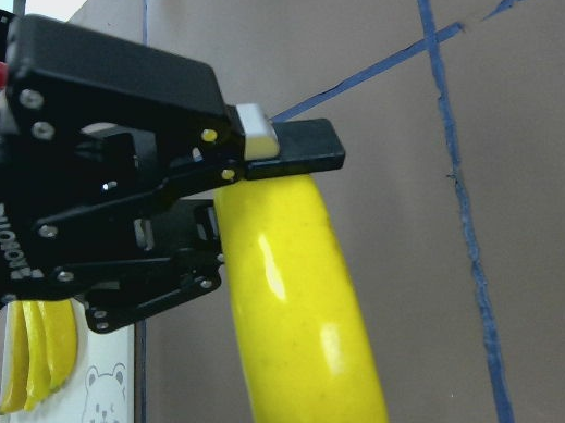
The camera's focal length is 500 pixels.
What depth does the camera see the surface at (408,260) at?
around 36.2 centimetres
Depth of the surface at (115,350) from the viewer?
around 62.0 centimetres
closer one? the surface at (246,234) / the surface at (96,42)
the surface at (96,42)
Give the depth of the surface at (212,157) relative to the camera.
around 15.9 centimetres
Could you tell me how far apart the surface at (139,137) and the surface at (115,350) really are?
around 52.6 centimetres
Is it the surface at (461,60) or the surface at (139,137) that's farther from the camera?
the surface at (461,60)
